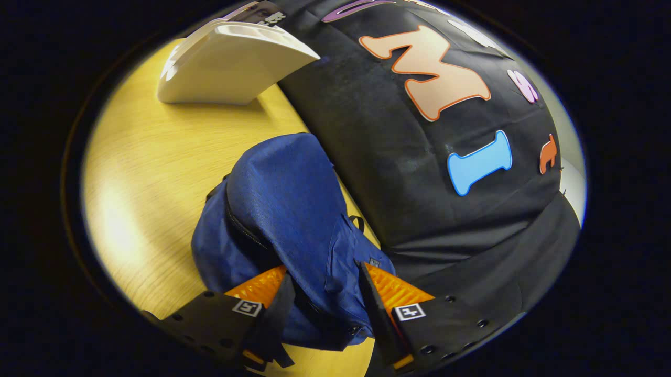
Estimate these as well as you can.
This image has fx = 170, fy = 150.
Looking at this photo, what's the depth of point 299,97?
a: 44.7cm
b: 102.5cm
c: 67.7cm
a

Work out how far point 428,253 is from the camera's viewpoint.
a: 30.5cm
b: 54.3cm
c: 17.2cm
b

From where this photo was taken, how far away is point 317,100?
a: 84.7cm
b: 318.5cm
c: 164.2cm
d: 43.6cm
d

Is point 385,214 more than 79cm from where the picture was taken?
a: Yes
b: No
b

Report the depth value at point 332,85.
a: 19.7cm
b: 39.8cm
b

